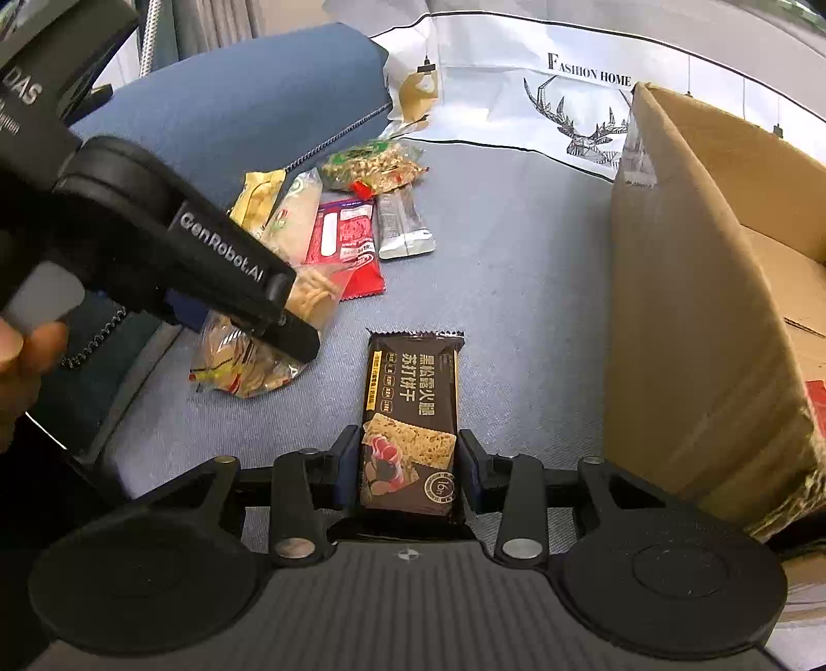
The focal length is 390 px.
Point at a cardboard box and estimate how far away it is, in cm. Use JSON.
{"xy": [718, 208], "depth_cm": 8.6}
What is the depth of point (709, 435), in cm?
7.3
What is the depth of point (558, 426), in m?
0.183
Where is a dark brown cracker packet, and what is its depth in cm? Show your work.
Location: (411, 399)
Edges: (362, 420), (457, 424)
Span in the image = √((457 - 362)² + (424 - 420)²) = 95 px
Physical span ≈ 3.6 cm
Depth = focal length × physical span / span in the image = 390 × 3.6 / 95 = 14.8 cm
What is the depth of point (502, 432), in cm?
18.3
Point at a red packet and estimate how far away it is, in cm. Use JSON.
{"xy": [342, 232], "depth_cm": 28.6}
